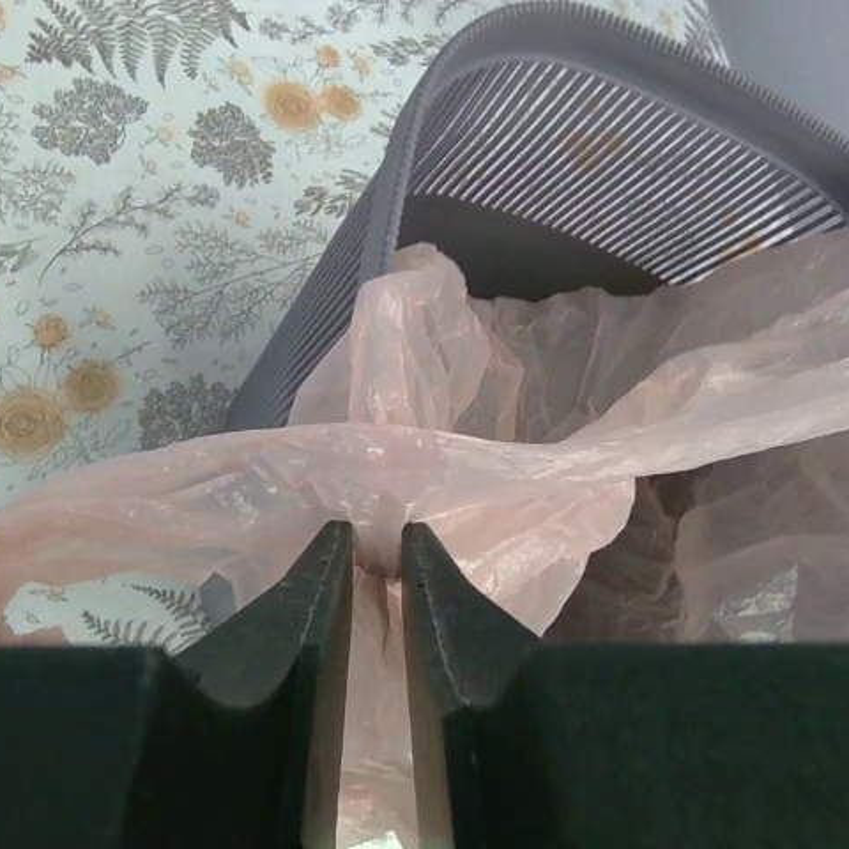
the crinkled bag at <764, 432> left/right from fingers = Right by 10.0 cm.
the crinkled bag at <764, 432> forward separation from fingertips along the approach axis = 4.6 cm.
